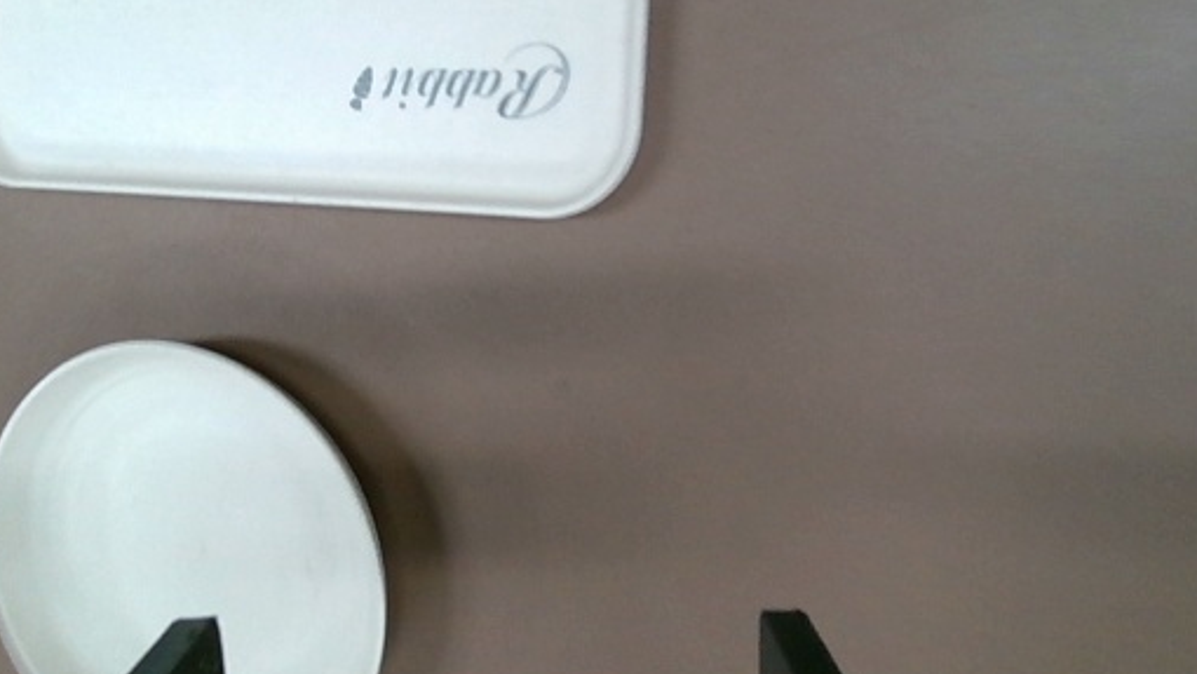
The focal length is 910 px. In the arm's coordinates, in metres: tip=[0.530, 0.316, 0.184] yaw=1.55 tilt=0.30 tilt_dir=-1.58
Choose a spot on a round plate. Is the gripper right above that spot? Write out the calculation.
Round plate: pixel (163, 489)
Spot straight below the gripper: (660, 411)
Offset right in the image ≈ -0.215 m
Offset up in the image ≈ -0.047 m
Image right, in the arm's axes = (cos(yaw), sin(yaw)) = (cos(1.55), sin(1.55)) = (0.021, 1.000)
Image up, in the arm's axes = (-sin(yaw), cos(yaw)) = (-1.000, 0.021)
Move = offset right × image right + offset up × image up = -0.215 × (0.021, 1.000) + (-0.047) × (-1.000, 0.021) = (0.042, -0.216) m
Goal = tip + move = (0.530, 0.316) + (0.042, -0.216) = (0.572, 0.100) m
Distance to move = √(0.042² + (-0.216)²) = 0.220 m
Lined up (within 0.02 m)? 0.220 ≥ 0.02, so no
